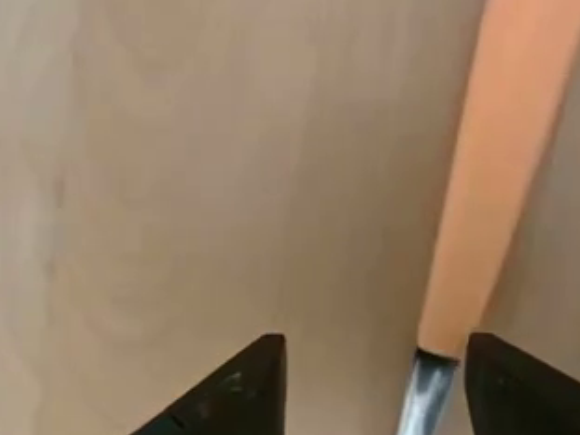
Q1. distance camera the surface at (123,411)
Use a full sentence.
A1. Along the camera's viewing axis, the surface at (123,411) is 12.5 cm out.

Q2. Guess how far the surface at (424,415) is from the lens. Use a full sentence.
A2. The distance between the lens and the surface at (424,415) is 11.6 cm.

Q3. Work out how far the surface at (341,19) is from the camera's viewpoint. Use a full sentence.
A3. The camera sees the surface at (341,19) at a depth of 11.2 cm.

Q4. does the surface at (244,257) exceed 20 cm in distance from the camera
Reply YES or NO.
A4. NO.

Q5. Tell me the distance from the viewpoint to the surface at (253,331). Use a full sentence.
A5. In camera coordinates, the surface at (253,331) has a depth of 11.9 cm.

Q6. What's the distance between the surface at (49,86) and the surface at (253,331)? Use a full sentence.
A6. Taking depth into account, the surface at (49,86) and the surface at (253,331) are 6.2 cm apart.

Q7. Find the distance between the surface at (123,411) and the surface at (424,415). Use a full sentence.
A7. The actual distance between the surface at (123,411) and the surface at (424,415) is close to 6.2 cm.

